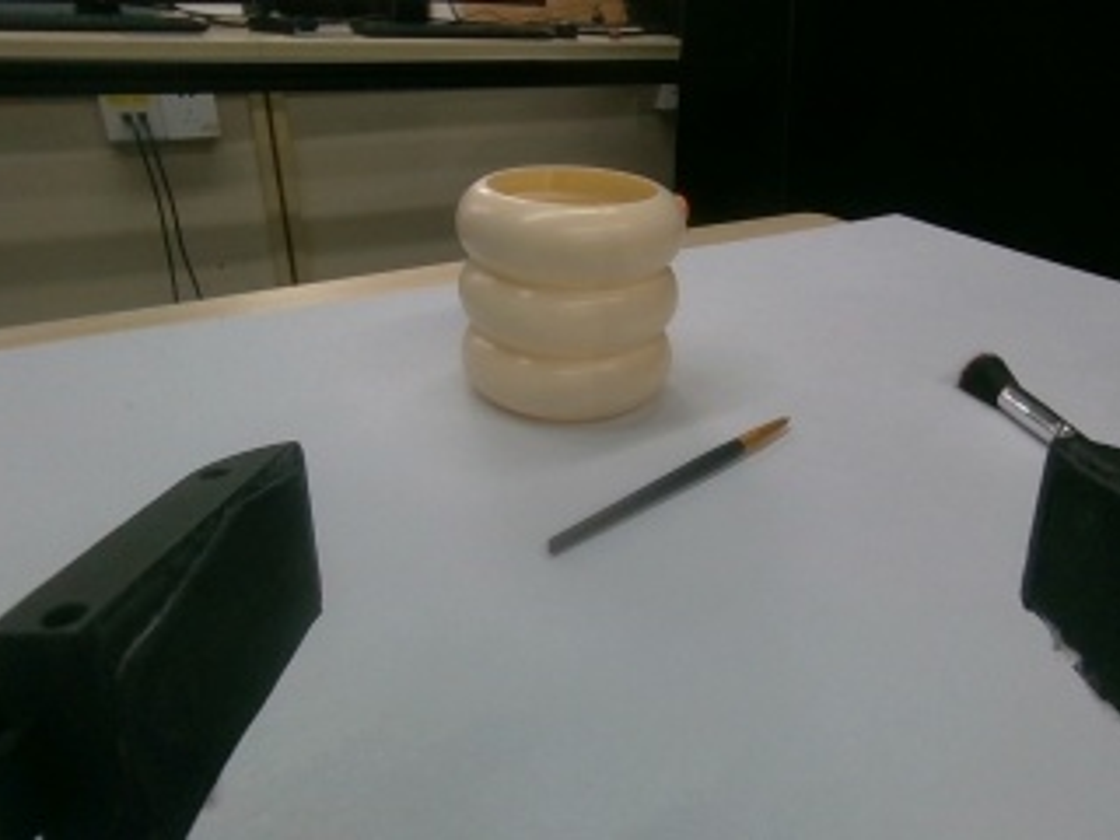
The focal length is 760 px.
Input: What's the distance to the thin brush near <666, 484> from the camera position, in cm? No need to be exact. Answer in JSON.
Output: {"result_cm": 31}
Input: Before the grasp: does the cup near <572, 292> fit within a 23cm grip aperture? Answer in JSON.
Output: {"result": true}
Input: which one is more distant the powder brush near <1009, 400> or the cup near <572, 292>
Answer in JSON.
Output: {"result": "powder brush"}
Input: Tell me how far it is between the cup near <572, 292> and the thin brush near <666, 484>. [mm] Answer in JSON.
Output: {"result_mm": 89}
